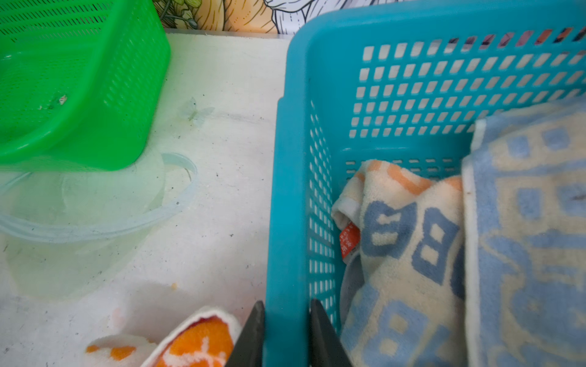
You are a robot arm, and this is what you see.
How far off is the lettered towel near x=411, y=254 from the spot at pixel x=141, y=201, in cm? -> 26.4 cm
If I'm looking through this camera, how far away is the lettered towel near x=411, y=254, in cm? -> 12.5 cm
What's the depth of the blue basket near x=317, y=64 in this frame, in cm? -> 13.9 cm
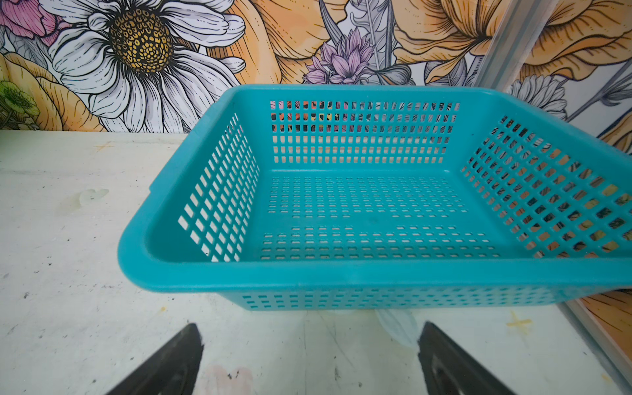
How far off is the teal basket near x=342, y=277 from the spot at pixel x=467, y=20, in cm? -> 43.2 cm
If I'm looking through this camera, how far away is the spot at pixel x=530, y=366, in cm? -> 16.8 cm
What's the depth of the teal basket near x=342, y=277 in this frame, in cm? -> 9.7 cm
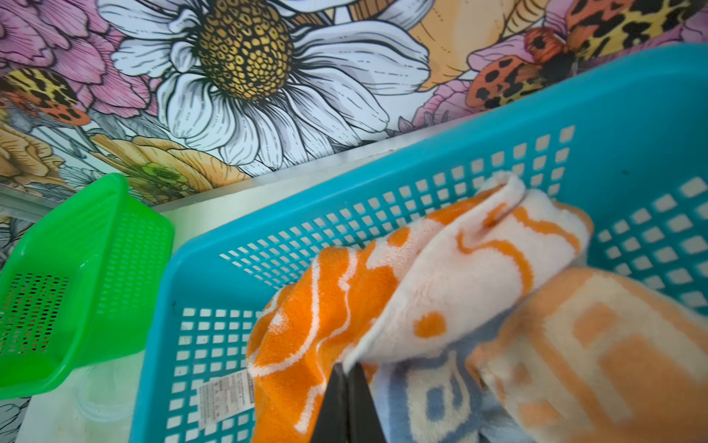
How far off is the spot at pixel x=543, y=342 from the spot at pixel x=623, y=402, in cm? -> 2.7 cm
If I'm looking through this camera, how far away is the spot at pixel x=457, y=58, in cm? -> 21.7 cm
What's the depth of the spot at pixel x=623, y=402 in this frame, in cm? -> 8.7 cm
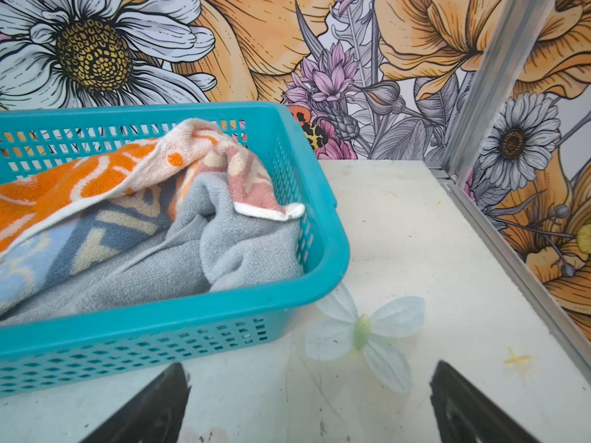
How far off is the spot at pixel x=502, y=219 from the basket near x=153, y=318, in cm? -> 44.8 cm
If I'm looking through this camera, how far away is the basket near x=153, y=318, in cm? -> 10.3 cm
What's the depth of the spot at pixel x=518, y=404 in this frame, in cm? -> 16.2 cm
